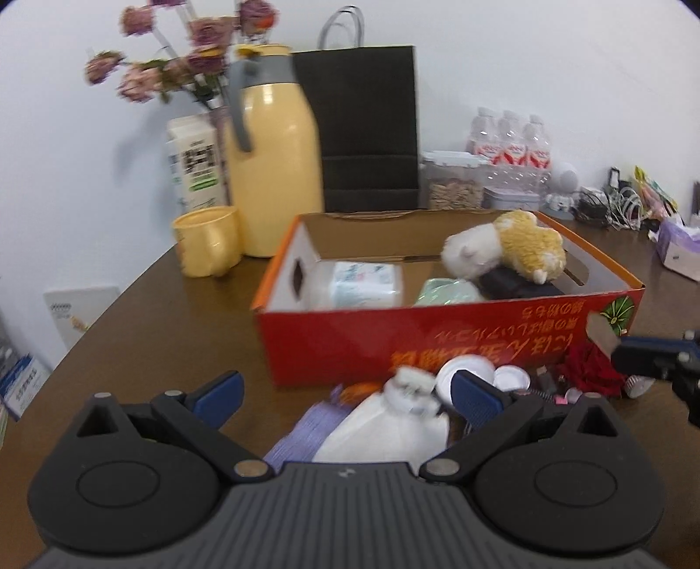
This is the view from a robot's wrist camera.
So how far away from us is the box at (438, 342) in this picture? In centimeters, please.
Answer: Roughly 21.3cm.
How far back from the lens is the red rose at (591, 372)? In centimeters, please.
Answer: It's about 18.5cm away.
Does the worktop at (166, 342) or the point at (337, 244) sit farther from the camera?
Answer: That's the point at (337, 244).
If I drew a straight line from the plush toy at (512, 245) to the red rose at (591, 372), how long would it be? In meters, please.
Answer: It's about 0.155m.
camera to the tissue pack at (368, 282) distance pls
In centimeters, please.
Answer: Roughly 28.8cm from the viewpoint.
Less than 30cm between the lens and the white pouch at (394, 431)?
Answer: Yes
